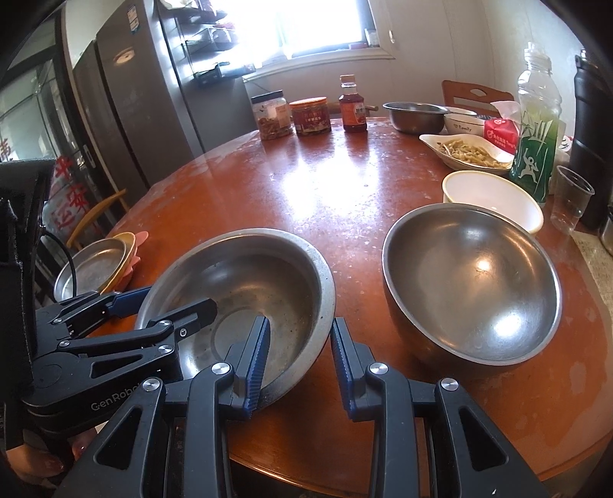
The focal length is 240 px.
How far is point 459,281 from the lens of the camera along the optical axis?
13.5 cm

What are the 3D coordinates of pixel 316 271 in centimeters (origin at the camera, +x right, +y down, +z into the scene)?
(0.9, 0.6, 14.5)

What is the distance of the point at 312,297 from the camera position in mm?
151

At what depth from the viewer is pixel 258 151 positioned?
1.755 feet

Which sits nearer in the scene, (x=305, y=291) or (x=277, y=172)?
(x=305, y=291)

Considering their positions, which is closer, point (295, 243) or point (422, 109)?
point (295, 243)

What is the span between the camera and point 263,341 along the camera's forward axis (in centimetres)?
10.6

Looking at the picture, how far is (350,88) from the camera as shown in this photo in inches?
17.33

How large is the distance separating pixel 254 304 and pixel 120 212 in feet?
6.038

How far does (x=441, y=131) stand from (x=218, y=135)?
1036 mm

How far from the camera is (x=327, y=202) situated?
28.8cm

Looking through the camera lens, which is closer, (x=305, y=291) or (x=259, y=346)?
(x=259, y=346)

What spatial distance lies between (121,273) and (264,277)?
0.190 m

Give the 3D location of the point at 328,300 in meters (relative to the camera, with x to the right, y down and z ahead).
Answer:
(0.014, 0.021, 0.126)

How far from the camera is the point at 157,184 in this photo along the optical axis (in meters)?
0.574

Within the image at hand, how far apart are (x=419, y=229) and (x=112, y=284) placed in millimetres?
308

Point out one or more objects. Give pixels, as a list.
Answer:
- tall grey refrigerator [127, 95]

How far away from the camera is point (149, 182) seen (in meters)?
1.110
